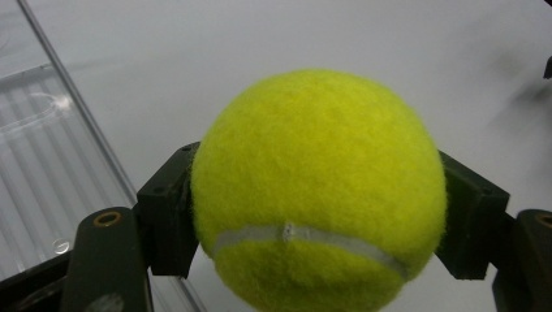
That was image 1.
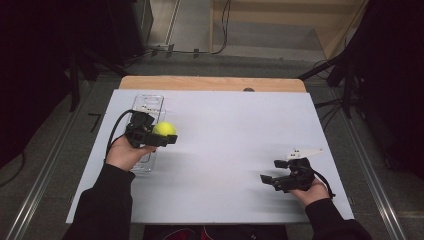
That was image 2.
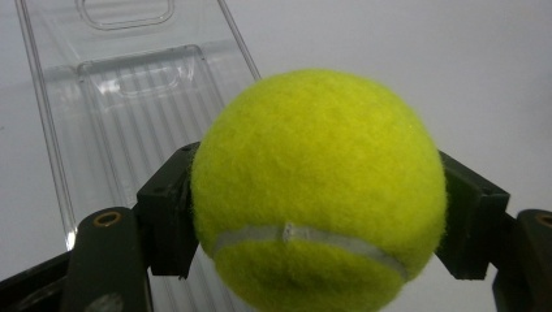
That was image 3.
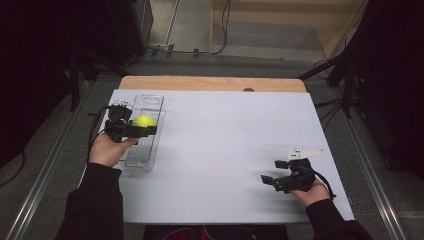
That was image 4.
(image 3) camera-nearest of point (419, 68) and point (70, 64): Point (70, 64)
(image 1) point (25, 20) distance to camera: 22 centimetres
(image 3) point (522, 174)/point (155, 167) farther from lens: Point (522, 174)
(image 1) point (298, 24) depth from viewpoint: 28 centimetres
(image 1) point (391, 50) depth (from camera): 30 centimetres
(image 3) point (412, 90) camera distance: 28 centimetres
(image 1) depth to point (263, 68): 25 centimetres
